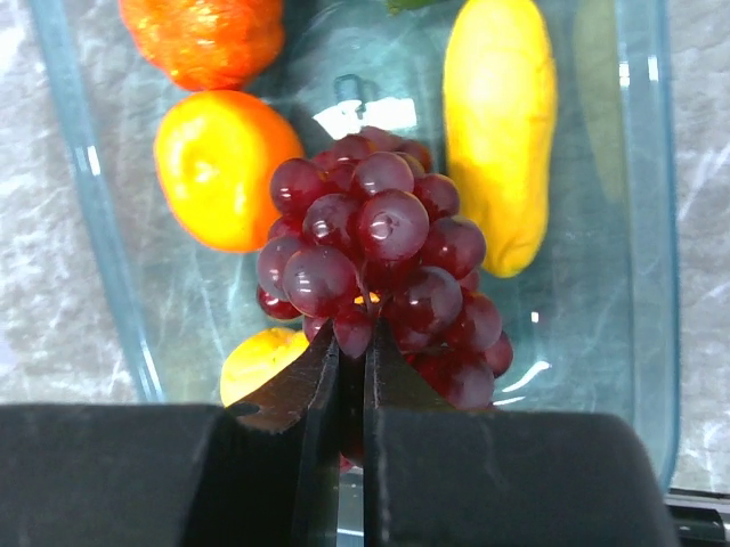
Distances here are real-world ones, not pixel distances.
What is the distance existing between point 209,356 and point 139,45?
202mm

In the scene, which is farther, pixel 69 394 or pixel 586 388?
pixel 69 394

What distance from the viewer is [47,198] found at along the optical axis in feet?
1.110

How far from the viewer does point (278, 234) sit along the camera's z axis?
0.524 feet

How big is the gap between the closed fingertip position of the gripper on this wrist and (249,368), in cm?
11.5

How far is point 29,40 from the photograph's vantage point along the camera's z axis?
30.9 centimetres

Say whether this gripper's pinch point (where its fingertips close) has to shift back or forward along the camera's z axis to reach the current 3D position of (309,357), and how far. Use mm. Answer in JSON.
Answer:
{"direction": "back", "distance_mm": 44}

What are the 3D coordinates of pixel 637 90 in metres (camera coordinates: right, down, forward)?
(0.120, -0.083, 0.203)

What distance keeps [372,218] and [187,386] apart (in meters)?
0.267

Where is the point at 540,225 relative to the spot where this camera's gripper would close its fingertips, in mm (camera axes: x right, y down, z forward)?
(76, -38, 40)

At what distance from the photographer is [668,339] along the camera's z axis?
0.222 meters

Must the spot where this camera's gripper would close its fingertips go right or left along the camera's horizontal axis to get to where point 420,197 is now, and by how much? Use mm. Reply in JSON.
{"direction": "right", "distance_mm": 21}

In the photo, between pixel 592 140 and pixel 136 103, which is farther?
pixel 136 103

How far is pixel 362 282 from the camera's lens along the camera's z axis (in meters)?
0.141

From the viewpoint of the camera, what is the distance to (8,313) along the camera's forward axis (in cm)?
38.7

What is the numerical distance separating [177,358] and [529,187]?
279 mm

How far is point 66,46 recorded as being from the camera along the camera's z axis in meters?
0.300

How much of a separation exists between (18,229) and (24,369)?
0.433ft

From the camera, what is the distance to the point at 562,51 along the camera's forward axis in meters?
0.208

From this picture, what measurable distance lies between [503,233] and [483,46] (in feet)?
0.247

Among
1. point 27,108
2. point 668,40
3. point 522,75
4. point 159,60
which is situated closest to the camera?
point 522,75

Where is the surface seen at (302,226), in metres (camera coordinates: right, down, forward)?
(-0.023, -0.015, 0.147)

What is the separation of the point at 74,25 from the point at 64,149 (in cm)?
8.4

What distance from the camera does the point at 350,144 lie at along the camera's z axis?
0.168 meters

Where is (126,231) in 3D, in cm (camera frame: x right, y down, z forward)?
(-17.9, -2.8, 32.1)

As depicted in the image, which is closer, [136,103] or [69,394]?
[136,103]

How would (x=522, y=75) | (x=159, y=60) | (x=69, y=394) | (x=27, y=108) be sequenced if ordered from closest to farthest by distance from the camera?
(x=522, y=75) → (x=159, y=60) → (x=27, y=108) → (x=69, y=394)
